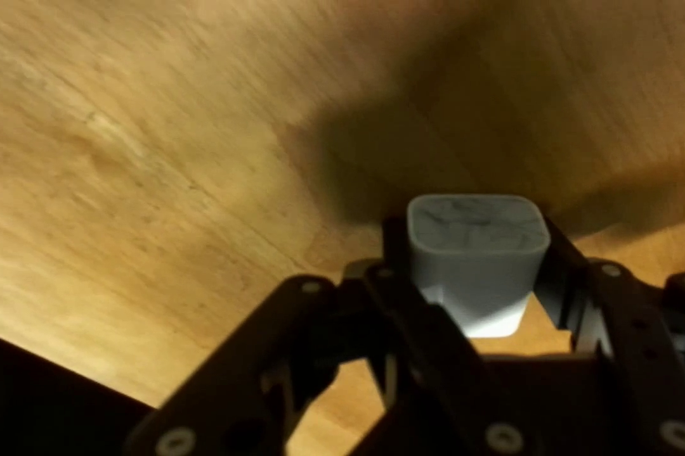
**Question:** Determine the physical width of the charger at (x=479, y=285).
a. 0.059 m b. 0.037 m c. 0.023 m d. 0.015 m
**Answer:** b

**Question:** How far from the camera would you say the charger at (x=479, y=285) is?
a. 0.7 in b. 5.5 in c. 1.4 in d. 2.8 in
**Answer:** b

